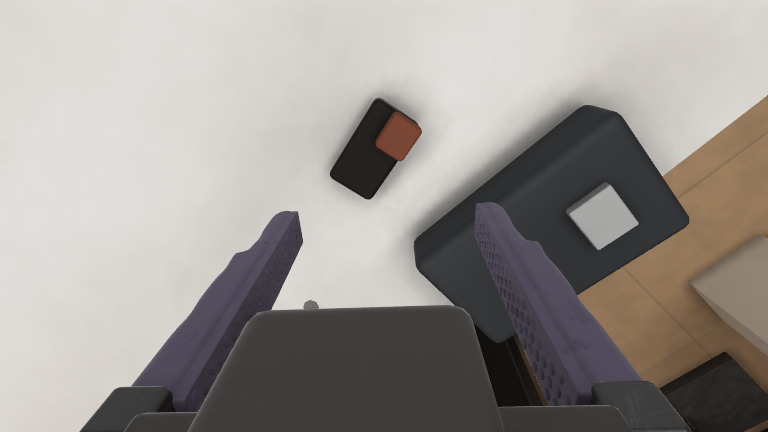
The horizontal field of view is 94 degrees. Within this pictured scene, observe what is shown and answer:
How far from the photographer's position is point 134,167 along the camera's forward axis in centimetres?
37.4

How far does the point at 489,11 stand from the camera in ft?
1.015

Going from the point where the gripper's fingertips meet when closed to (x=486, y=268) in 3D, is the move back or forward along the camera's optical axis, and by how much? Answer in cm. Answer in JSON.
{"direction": "forward", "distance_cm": 17.8}

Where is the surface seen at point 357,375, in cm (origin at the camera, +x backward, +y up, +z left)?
(-3.9, -1.7, 0.3)

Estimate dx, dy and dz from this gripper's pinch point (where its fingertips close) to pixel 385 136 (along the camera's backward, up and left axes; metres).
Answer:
(-0.147, 0.073, 0.000)

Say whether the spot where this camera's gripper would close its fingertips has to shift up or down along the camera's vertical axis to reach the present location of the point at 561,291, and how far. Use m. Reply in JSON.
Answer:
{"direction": "down", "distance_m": 0.018}

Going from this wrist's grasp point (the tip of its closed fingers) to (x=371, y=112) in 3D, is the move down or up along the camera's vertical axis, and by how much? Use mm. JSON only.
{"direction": "up", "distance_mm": 97}

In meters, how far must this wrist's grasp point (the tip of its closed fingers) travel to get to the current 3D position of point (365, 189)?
0.191

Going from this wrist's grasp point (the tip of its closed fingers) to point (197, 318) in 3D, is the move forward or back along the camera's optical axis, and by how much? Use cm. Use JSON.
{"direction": "back", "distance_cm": 6.9}

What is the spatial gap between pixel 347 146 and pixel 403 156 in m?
0.056

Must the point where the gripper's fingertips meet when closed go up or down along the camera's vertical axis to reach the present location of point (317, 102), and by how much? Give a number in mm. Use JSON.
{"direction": "up", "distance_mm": 111}

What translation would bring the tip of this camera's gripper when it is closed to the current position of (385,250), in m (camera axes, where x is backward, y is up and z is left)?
(-0.241, -0.036, 0.000)

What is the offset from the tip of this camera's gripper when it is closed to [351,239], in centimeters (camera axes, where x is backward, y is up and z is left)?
(-23.6, -2.3, 3.8)

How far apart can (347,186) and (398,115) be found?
8.8cm

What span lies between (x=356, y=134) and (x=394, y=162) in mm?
44

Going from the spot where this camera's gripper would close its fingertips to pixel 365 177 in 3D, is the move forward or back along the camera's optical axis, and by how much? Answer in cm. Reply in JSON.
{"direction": "forward", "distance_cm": 18.2}

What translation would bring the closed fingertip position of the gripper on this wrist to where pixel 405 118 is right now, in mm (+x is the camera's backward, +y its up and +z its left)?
(-144, 88, -17)

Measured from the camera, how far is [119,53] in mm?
329

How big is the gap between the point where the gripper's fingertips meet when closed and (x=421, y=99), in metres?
0.209

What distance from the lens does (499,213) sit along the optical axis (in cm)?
15.0
